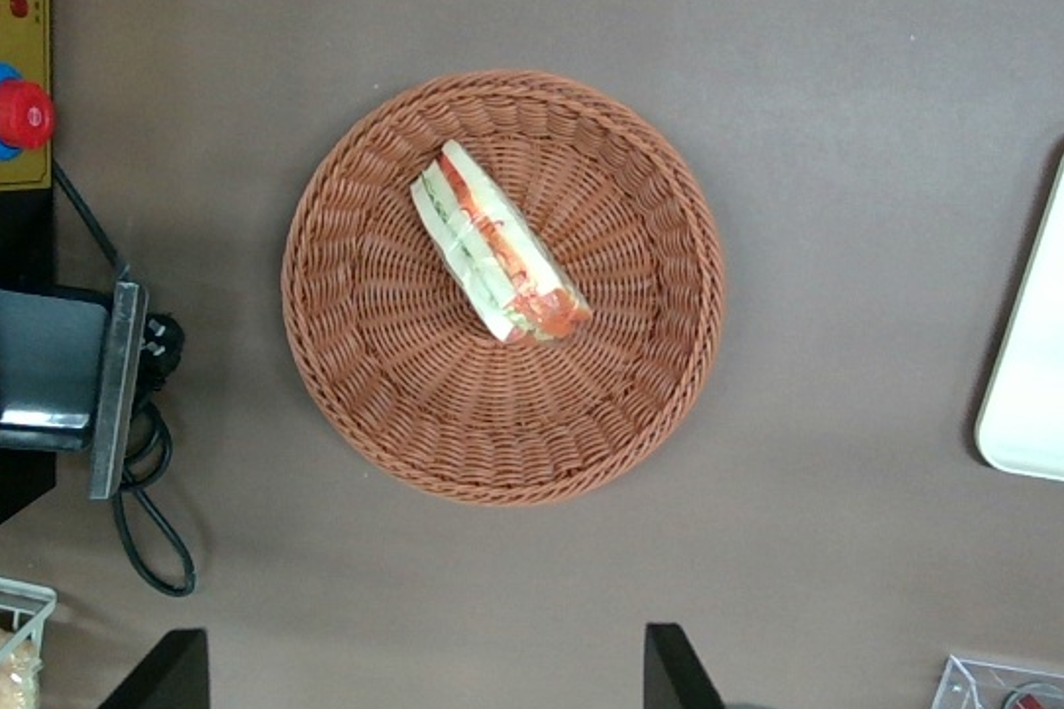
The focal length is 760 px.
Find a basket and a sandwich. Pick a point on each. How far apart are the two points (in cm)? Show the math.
Basket: pixel (393, 380), depth ≈ 55.8 cm
Sandwich: pixel (495, 240), depth ≈ 44.8 cm
Offset across the image ≈ 12.0 cm
Depth offset = 55.8 - 44.8 = 11.0 cm
Straight-line distance = sqrt(offset across the image^2 + depth offset^2) = sqrt(12.0^2 + 11.0^2) = 16.3 cm
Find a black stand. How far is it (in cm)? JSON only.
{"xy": [50, 380], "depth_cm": 49.8}
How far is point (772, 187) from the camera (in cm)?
54.2
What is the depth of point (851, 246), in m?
0.552
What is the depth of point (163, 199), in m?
0.545
